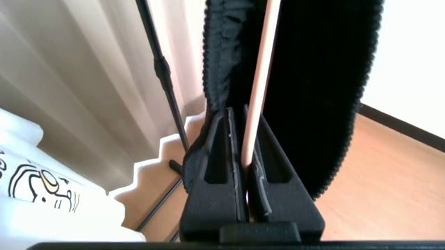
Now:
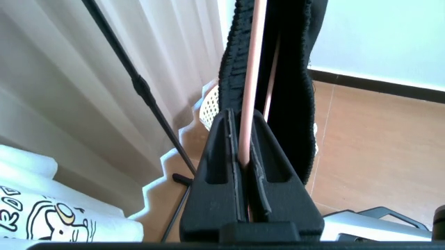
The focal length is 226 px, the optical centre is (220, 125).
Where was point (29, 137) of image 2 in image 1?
[36, 90]
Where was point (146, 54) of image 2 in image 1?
[174, 35]
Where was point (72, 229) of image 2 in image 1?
[55, 198]
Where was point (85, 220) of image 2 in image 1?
[68, 191]
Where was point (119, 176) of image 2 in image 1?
[117, 149]
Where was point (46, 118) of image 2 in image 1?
[58, 76]
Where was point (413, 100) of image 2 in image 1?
[433, 150]
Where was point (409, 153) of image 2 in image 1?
[414, 203]
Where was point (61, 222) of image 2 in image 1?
[45, 189]
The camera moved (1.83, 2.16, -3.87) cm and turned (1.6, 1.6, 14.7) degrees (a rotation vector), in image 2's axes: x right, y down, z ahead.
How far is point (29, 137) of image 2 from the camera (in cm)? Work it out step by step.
Same point in image 1: (36, 90)
Lens distortion: small
Corrected for the turn = (36, 90) rotated by (-1.6, -1.6, -14.7) degrees = (23, 145)
Shift in y = 145 - 137 = 8 px, too small to triangulate
Depth by eye: about 64.0 cm
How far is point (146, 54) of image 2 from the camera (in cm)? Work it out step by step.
Same point in image 1: (174, 35)
Lens distortion: small
Corrected for the turn = (174, 35) rotated by (-1.6, -1.6, -14.7) degrees = (147, 57)
Shift in y = 57 - 54 = 3 px, too small to triangulate
Depth by eye: about 88.2 cm
